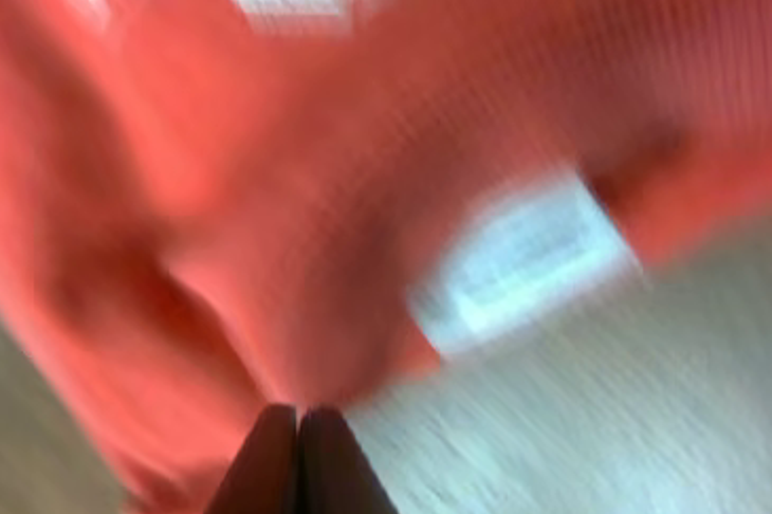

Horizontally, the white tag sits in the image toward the right.
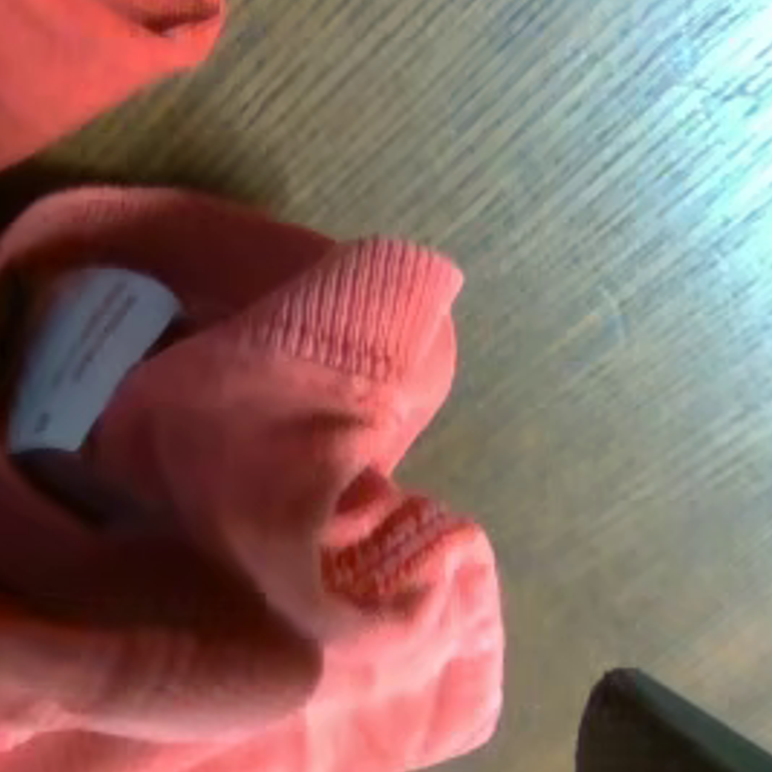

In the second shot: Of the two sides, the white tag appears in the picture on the left.
